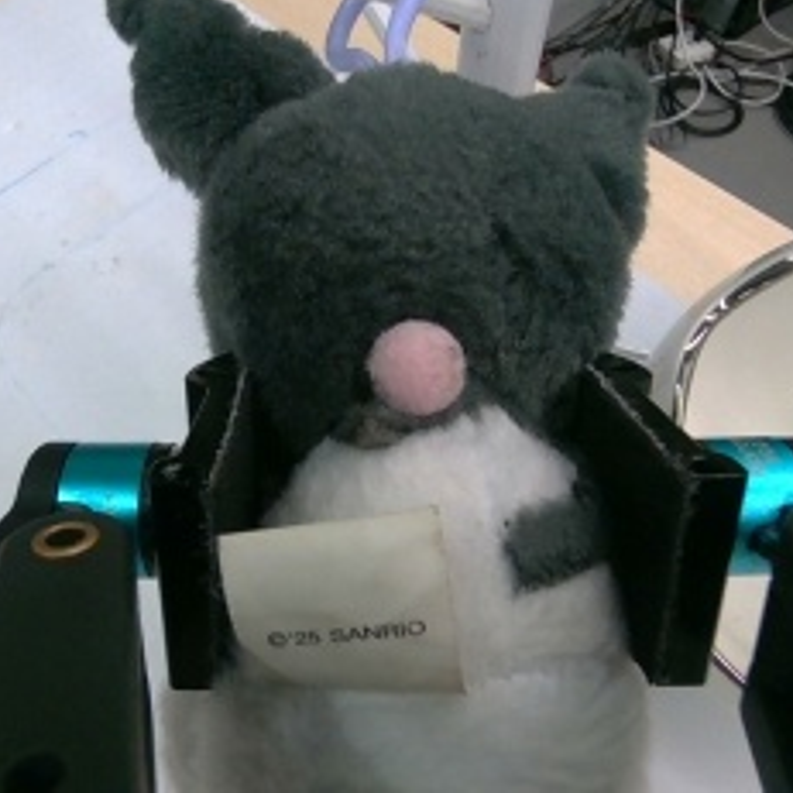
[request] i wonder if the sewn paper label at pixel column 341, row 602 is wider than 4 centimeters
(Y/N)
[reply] N.
